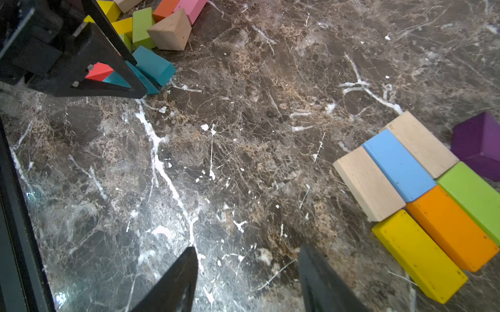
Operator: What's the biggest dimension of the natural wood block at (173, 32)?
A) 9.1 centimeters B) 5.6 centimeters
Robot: B
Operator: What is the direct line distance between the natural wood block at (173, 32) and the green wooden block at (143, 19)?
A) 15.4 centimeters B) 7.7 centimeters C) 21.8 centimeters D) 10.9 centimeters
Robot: B
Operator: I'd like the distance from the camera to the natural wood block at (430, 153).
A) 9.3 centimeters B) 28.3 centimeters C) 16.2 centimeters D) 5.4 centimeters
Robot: C
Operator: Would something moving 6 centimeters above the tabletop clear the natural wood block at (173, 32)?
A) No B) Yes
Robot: B
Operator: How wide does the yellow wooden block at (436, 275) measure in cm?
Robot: 3.2 centimeters
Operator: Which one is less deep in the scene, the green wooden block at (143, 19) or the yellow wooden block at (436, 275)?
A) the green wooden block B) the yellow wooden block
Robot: B
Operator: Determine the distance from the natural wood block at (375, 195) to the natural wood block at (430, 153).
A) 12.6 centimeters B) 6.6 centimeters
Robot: B
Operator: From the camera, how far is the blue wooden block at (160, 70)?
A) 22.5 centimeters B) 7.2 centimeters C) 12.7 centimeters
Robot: A
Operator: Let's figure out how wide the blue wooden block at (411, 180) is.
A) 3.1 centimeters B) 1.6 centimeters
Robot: A
